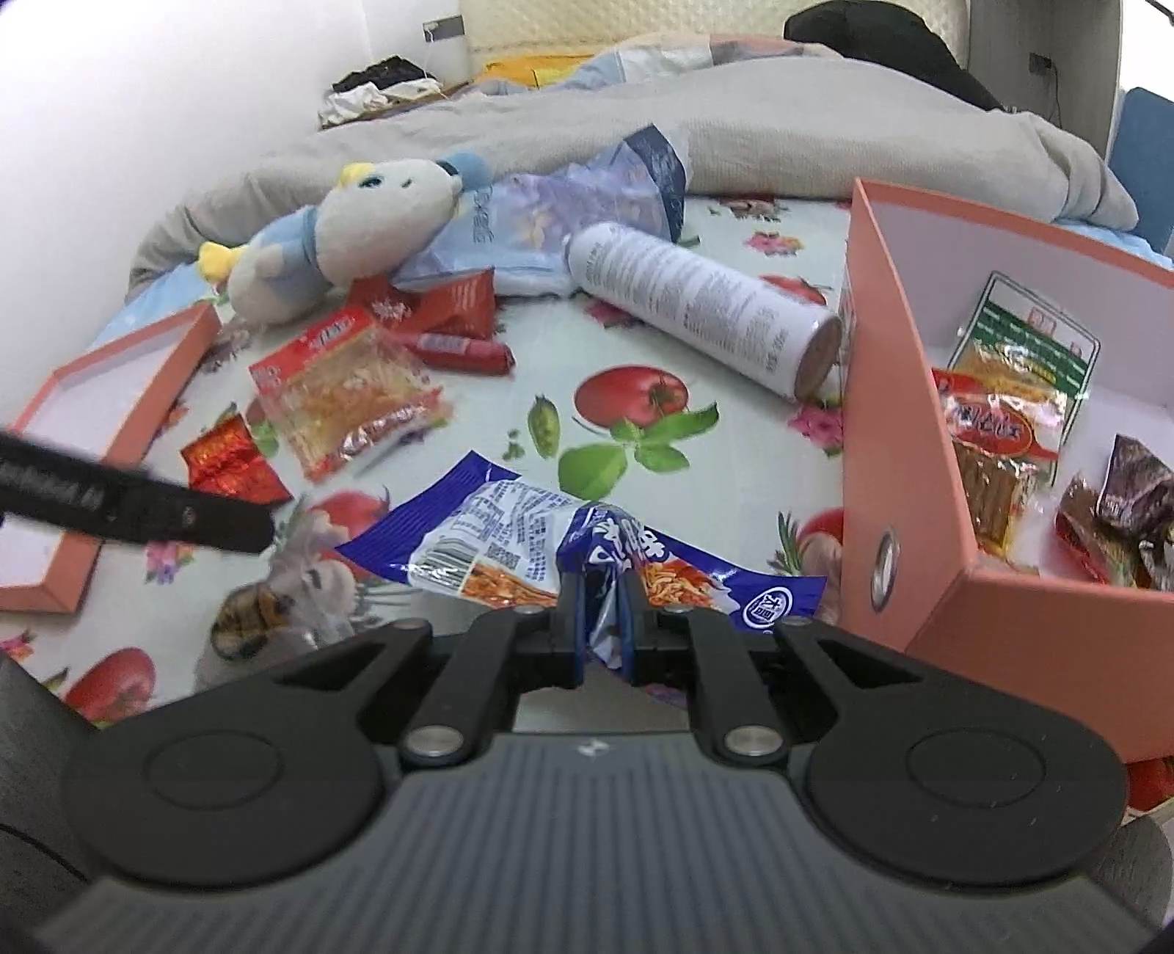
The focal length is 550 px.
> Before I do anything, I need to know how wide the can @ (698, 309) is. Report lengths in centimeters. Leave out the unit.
5.4
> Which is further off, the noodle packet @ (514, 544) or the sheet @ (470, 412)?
sheet
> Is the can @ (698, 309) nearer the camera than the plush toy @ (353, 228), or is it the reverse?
can
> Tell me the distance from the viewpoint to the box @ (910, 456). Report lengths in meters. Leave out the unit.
0.136
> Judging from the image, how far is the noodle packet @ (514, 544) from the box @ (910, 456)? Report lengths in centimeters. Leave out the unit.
12.4
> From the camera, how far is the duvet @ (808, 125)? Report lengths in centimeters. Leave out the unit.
54.7
